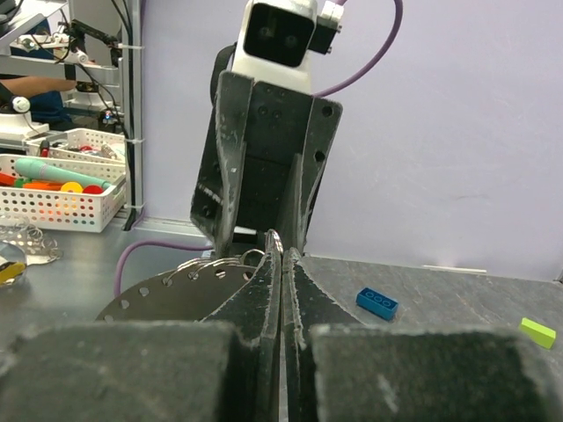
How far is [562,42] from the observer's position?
696 mm

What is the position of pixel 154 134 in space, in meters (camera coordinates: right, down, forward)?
(-0.253, -0.154, 0.761)

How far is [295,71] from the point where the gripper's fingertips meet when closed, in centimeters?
16.1

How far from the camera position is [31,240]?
0.673 m

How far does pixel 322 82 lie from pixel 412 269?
16.65 inches

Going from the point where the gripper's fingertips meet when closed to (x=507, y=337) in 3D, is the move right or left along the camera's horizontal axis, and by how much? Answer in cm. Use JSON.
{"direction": "right", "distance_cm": 2.0}

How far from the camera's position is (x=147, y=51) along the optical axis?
2.294ft

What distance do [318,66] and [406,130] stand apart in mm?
221

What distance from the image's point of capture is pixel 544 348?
60.8 centimetres

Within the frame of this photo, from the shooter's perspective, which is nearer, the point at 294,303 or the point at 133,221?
the point at 294,303

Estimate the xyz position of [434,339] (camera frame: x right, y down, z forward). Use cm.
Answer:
(1.3, 1.1, 3.3)

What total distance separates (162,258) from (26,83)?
787 millimetres

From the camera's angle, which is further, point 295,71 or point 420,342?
point 295,71

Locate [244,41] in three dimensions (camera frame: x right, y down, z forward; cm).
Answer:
(-2.5, -11.2, 25.1)

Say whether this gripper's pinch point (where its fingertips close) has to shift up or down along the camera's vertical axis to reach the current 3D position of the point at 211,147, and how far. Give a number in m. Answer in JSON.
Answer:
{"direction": "up", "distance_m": 0.059}

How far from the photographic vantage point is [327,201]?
32.65 inches

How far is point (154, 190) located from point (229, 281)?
0.699 meters

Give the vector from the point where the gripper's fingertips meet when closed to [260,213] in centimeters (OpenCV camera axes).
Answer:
(-1.5, -1.6, 11.6)

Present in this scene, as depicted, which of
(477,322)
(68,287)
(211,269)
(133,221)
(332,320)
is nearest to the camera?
(332,320)

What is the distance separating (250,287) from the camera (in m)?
0.101

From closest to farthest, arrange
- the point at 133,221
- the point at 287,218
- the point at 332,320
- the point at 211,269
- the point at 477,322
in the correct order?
the point at 332,320 → the point at 211,269 → the point at 287,218 → the point at 477,322 → the point at 133,221

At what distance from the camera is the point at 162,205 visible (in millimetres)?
825

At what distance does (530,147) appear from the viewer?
2.551 feet

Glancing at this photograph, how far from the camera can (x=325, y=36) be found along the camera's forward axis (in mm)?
253

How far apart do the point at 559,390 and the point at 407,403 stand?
675 mm

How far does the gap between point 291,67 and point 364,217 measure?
616 mm

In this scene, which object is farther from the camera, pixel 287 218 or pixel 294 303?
pixel 287 218
